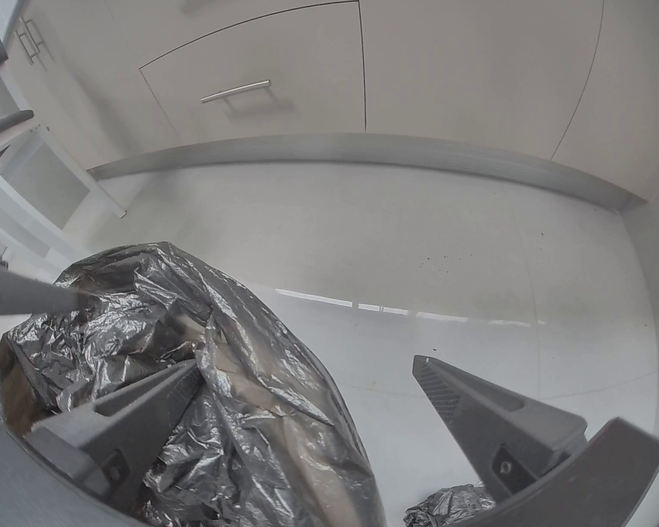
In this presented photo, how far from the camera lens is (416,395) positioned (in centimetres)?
27.3

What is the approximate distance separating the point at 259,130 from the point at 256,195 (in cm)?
14.7

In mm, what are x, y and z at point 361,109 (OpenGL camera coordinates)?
(62, 263, -334)

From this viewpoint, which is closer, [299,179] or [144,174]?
[299,179]

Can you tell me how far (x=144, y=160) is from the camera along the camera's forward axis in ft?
1.92

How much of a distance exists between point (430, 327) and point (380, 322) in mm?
75

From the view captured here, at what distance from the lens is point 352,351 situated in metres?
0.31

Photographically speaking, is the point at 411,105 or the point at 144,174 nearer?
the point at 411,105

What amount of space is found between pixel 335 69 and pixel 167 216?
526 mm

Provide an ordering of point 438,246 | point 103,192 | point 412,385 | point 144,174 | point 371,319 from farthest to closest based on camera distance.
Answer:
point 144,174 → point 103,192 → point 438,246 → point 371,319 → point 412,385

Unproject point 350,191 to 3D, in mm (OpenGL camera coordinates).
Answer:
(46, 150, -457)

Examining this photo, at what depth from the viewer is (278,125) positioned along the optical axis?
386 mm

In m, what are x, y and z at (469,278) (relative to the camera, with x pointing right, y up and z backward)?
(0.232, -0.027, -0.343)

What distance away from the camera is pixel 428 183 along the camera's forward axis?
0.45 m

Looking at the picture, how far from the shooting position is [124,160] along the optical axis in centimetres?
57.8

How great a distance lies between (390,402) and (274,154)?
1.880 ft

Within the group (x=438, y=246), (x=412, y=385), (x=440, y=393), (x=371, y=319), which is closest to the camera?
(x=440, y=393)

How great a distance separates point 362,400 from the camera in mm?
276

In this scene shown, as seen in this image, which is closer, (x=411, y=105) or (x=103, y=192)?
(x=411, y=105)

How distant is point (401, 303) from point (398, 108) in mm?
318

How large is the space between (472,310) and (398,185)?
0.28 metres

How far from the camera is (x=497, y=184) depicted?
1.428 feet

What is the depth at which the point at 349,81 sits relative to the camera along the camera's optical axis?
0.29m
